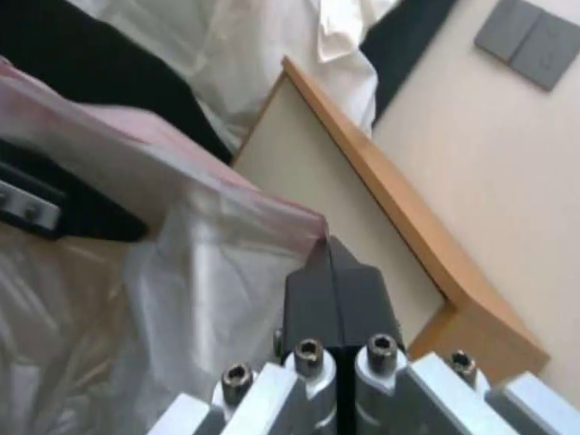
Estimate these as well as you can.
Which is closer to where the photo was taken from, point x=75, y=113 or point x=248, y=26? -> point x=75, y=113
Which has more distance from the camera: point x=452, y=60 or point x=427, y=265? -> point x=452, y=60
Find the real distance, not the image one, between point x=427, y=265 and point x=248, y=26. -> about 380 millimetres
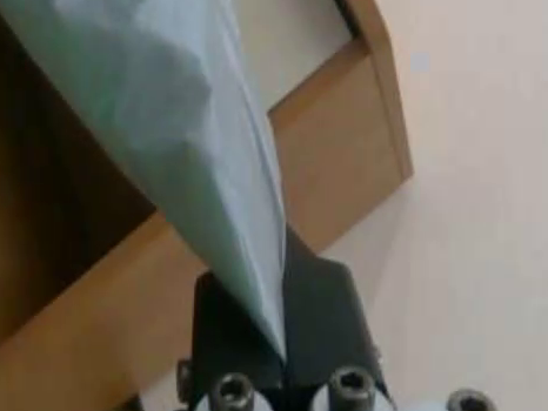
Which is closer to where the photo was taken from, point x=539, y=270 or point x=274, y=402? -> point x=274, y=402
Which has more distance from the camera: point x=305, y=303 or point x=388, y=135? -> point x=388, y=135
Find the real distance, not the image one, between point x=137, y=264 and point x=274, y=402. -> about 298 millimetres
